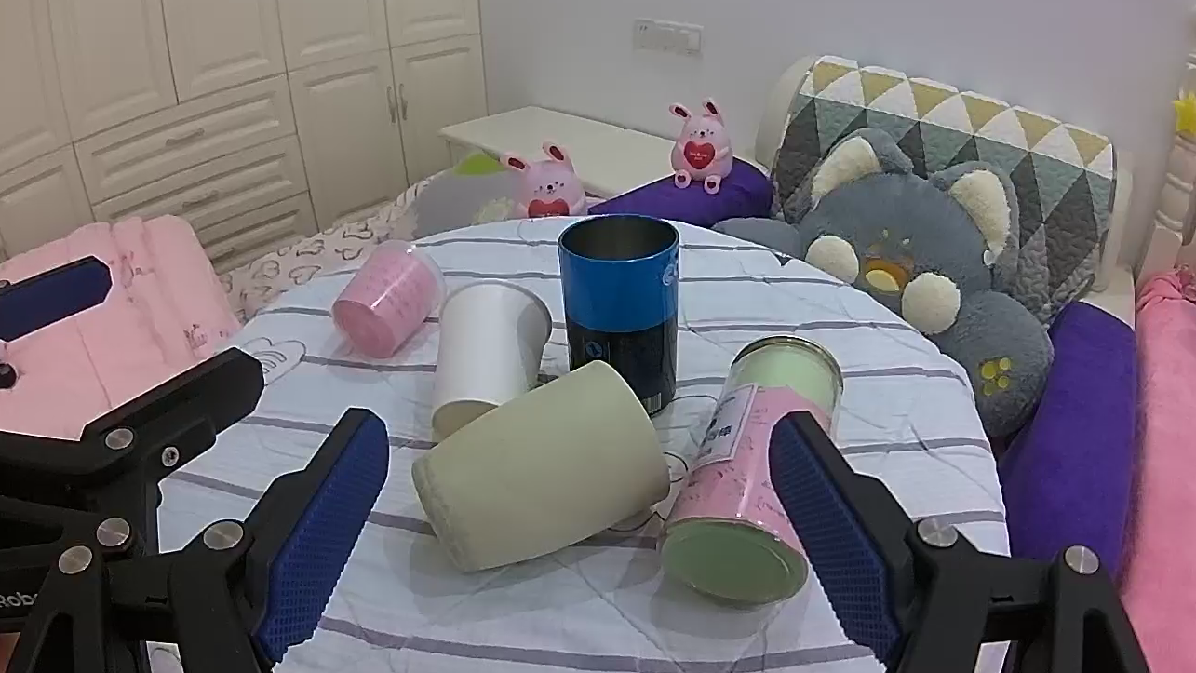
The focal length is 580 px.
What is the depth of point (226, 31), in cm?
147.8
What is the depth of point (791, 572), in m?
0.196
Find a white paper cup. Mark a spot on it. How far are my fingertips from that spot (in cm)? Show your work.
Where the fingertips would meet: at (582, 425), depth ≈ 12.9 cm
White paper cup: at (495, 326), depth ≈ 32.2 cm
Ahead = object depth − fingertip depth = 32.2 − 12.9 = 19.3 cm
Right of the fingertips ≈ -4.7 cm
Down from the fingertips ≈ -0.3 cm
Straight-line distance = √(ahead² + right² + down²) = √(19.3² + (-4.7)² + (-0.3)²) = 19.9 cm
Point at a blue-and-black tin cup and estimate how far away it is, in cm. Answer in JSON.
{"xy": [620, 262], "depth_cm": 28.4}
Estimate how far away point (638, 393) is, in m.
0.321
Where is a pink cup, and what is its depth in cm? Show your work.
Location: (397, 288)
Edge pixels: (353, 343), (424, 253)
Size in the image = √((424 − 353)² + (343 − 253)²) = 115 px
Physical size ≈ 8.3 cm
Distance from the camera = focal length × physical size / size in the image = 580 × 8.3 / 115 = 41.9 cm
